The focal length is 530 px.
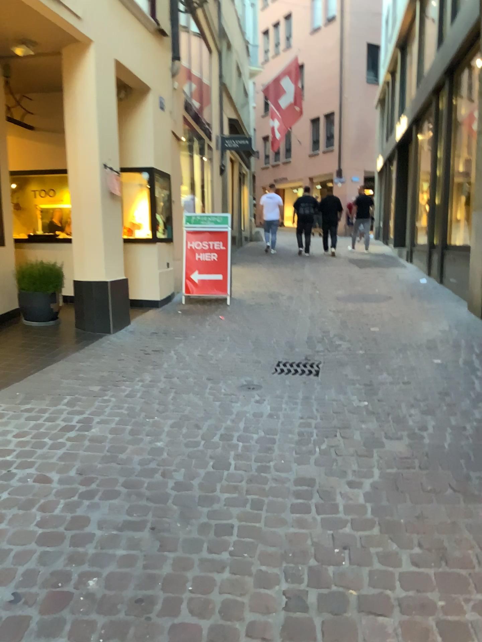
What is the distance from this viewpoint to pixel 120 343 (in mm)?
4902

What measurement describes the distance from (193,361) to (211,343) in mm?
578

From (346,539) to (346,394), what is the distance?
1.60 metres

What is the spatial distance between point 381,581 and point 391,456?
0.92m

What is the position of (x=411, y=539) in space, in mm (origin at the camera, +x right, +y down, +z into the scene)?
(644, 845, 1995)

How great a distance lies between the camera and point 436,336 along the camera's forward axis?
492 cm

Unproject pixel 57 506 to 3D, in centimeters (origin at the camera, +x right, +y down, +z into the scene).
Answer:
(-77, 82, 226)

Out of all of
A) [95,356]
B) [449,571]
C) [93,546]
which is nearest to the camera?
[449,571]

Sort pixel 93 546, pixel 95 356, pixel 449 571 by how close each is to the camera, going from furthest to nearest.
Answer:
pixel 95 356 > pixel 93 546 > pixel 449 571

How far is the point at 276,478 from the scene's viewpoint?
8.20 feet

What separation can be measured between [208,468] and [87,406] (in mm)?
1123

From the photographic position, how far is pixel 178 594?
68.9 inches

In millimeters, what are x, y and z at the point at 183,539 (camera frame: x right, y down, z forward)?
(-217, 864, 2041)

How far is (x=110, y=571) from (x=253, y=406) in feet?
5.42

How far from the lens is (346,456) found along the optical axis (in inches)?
105

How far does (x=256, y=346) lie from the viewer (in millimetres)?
4832

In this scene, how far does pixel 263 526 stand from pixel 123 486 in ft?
2.27

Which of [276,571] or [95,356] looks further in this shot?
[95,356]

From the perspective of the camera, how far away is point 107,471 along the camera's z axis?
2.55m

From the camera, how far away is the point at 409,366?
406 centimetres

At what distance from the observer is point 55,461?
2646 millimetres
